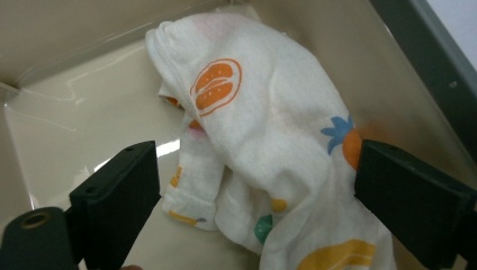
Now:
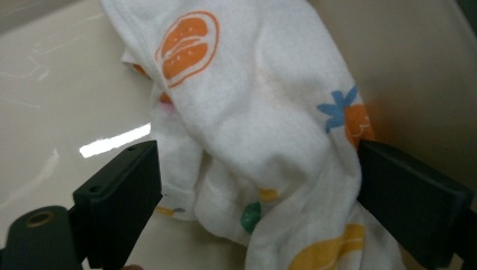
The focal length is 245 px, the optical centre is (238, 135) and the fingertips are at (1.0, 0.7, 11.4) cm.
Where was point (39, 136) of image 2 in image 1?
[72, 156]
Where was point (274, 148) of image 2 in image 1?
[284, 165]
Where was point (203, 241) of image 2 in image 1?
[223, 249]
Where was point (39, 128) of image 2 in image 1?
[73, 149]
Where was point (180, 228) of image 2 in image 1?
[203, 238]
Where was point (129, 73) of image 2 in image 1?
[162, 104]
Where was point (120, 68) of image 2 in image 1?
[155, 100]
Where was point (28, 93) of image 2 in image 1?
[67, 118]
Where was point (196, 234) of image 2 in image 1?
[217, 243]
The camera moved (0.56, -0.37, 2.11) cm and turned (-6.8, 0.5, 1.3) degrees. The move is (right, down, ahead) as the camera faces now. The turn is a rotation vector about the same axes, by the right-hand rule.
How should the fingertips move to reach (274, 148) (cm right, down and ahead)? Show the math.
In image 1: (284, 165)
Lens distortion: small
With the camera's turn undone = (284, 165) rotated by (6.8, -0.5, -1.3) degrees = (282, 135)
Disparity in y = 135 - 148 = -13 px
Pixels from centre = 135 - 135 = 0 px
Depth = (focal length · move down - pixels from centre · move ahead) / disparity = (245 · (-0.37) - 0 · 2.11) / (-13) = (-90.65 - 0) / (-13) = -90.65 / (-13) = 7.0 cm
Right of the camera = (x - centre x) · depth / focal length = (274 - 238) · 7.0 / 245 = 1.0 cm
Down from the camera = (y - centre y) · depth / focal length = (148 - 135) · 7.0 / 245 = 0.4 cm
From the fingertips = (right, down, depth) - fingertips = (1.0, 0.4, 7.0) - (1.0, 0.7, 11.4) = (0.0, -0.3, -4.4) cm
Between the fingers? maybe
